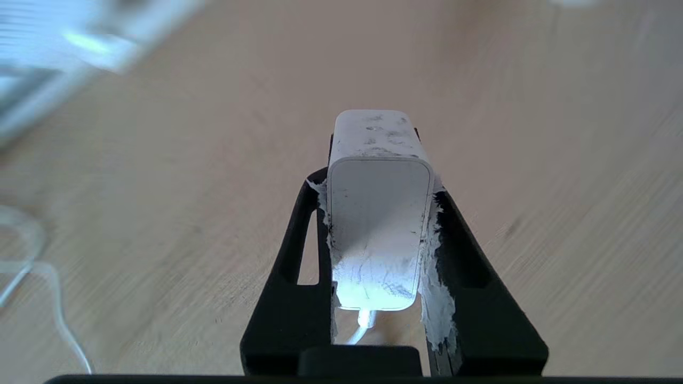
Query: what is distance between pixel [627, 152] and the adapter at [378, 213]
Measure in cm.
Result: Roughly 22.7 cm
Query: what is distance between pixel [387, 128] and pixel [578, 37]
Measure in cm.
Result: Roughly 21.0 cm
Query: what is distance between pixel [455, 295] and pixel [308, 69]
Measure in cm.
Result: Roughly 19.7 cm
